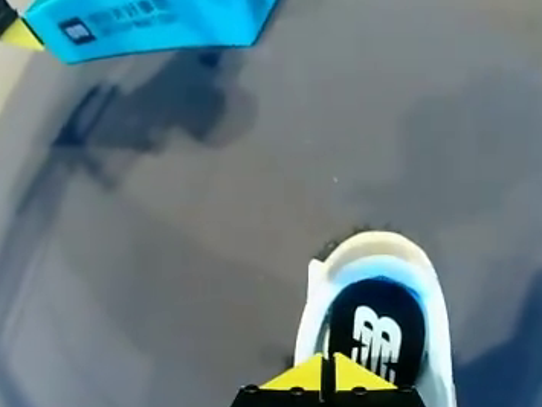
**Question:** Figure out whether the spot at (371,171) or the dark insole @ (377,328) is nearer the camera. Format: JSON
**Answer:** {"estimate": "dark insole @ (377,328)"}

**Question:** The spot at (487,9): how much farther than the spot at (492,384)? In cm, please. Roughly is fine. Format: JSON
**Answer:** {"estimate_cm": 11}

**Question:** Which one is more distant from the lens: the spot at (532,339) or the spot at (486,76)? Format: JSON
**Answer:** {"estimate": "spot at (486,76)"}

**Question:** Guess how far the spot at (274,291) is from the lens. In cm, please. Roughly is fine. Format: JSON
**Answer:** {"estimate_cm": 26}

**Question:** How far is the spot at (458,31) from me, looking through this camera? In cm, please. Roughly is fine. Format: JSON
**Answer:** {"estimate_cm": 29}

